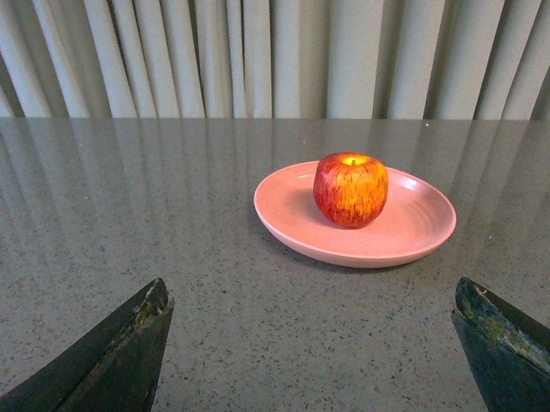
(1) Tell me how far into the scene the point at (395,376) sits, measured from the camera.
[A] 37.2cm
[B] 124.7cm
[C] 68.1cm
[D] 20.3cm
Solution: D
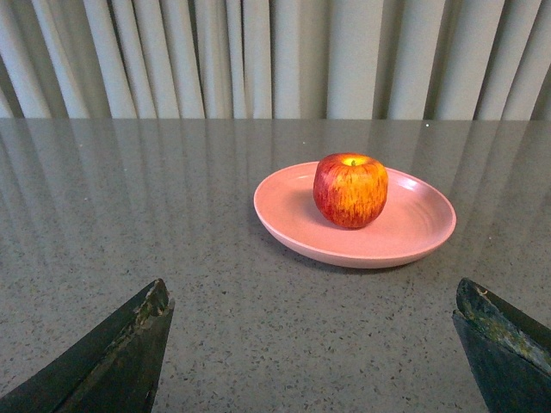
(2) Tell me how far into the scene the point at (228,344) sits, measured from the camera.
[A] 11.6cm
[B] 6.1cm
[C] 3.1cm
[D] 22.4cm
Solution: D
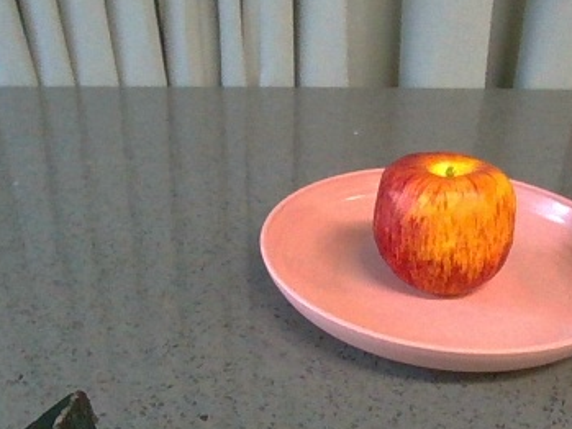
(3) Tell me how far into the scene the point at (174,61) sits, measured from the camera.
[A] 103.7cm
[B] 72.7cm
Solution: B
